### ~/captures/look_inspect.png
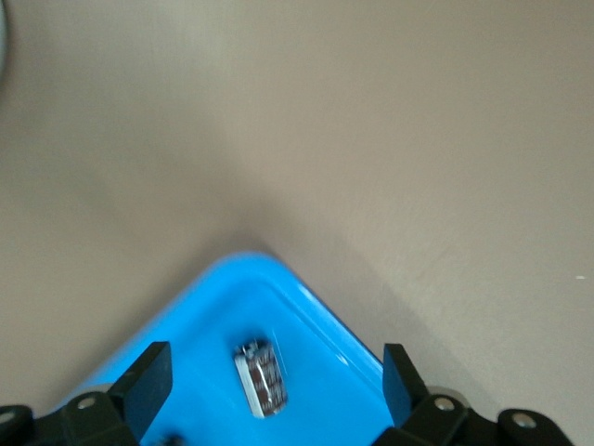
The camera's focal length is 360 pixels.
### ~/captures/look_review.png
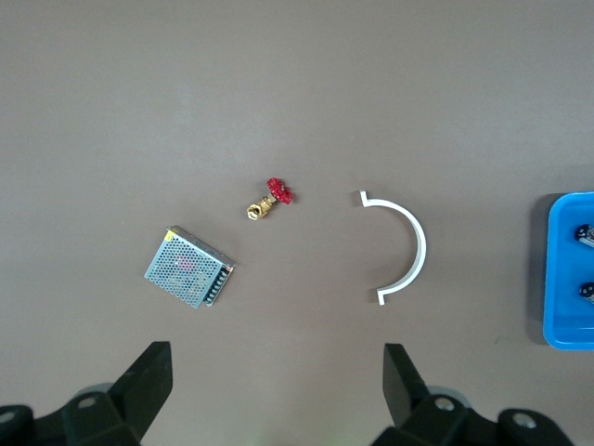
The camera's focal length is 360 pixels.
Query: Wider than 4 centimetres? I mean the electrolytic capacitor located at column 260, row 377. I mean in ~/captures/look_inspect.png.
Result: No.
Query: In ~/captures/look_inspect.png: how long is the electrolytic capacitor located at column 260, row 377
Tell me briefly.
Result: 5.5 centimetres.
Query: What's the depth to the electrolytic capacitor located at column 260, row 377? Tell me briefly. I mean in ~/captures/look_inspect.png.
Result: 25.8 centimetres from the camera.
